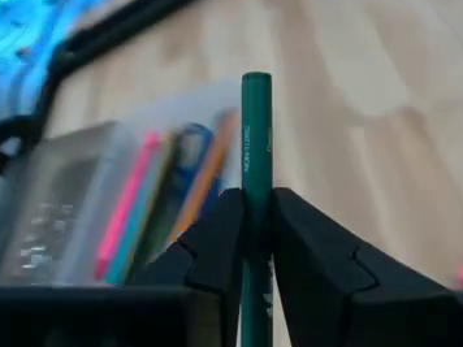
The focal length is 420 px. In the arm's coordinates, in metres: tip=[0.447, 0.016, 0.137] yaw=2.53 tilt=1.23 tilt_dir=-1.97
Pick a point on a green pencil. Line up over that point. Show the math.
Green pencil: pixel (255, 121)
Going straight down, the gripper lands at: (260, 209)
Gap right in the image ≈ 0.011 m
Gap up in the image ≈ 0.007 m
Image right, in the arm's axes = (cos(yaw), sin(yaw)) = (cos(2.53), sin(2.53)) = (-0.819, 0.574)
Image up, in the arm's axes = (-sin(yaw), cos(yaw)) = (-0.574, -0.819)
Move = gap right × image right + gap up × image up = 0.011 × (-0.819, 0.574) + 0.007 × (-0.574, -0.819) = (-0.013, 0.001) m
New position = tip + move = (0.447, 0.016) + (-0.013, 0.001) = (0.434, 0.017) m
Length of the move = √((-0.013)² + 0.001²) = 0.013 m
Lined up to begin with (within 0.02 m)? 0.013 < 0.02, so yes
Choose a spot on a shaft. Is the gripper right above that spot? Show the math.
Shaft: pixel (255, 179)
Going straight down, the gripper lands at: (260, 209)
Gap right in the image ≈ 0.005 m
Gap up in the image ≈ -0.002 m
Image right, in the arm's axes = (cos(yaw), sin(yaw)) = (cos(2.53), sin(2.53)) = (-0.819, 0.574)
Image up, in the arm's axes = (-sin(yaw), cos(yaw)) = (-0.574, -0.819)
Move = gap right × image right + gap up × image up = 0.005 × (-0.819, 0.574) + (-0.002) × (-0.574, -0.819) = (-0.003, 0.005) m
New position = tip + move = (0.447, 0.016) + (-0.003, 0.005) = (0.444, 0.021) m
Length of the move = √((-0.003)² + 0.005²) = 0.006 m
Lined up (within 0.02 m)? 0.006 < 0.02, so yes
